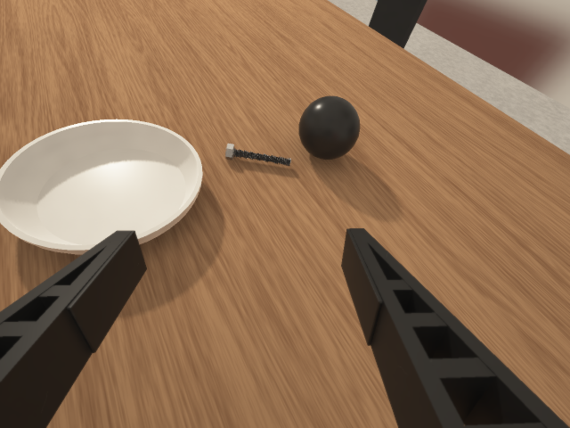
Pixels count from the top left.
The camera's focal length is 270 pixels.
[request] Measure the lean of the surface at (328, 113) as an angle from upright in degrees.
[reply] Approx. 54 degrees
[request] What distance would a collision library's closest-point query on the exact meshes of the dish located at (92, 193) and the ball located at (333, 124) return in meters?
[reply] Approx. 0.07 metres
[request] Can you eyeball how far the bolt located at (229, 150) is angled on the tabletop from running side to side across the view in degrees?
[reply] Approx. 3 degrees
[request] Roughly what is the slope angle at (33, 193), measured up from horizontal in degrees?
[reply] Approx. 44 degrees
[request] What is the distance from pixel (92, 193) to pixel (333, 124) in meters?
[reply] Approx. 0.14 metres
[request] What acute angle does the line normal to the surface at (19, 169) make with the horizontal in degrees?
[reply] Approx. 19 degrees
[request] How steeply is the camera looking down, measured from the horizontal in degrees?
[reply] Approx. 51 degrees
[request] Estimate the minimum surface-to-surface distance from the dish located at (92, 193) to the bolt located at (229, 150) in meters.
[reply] Approx. 0.02 metres
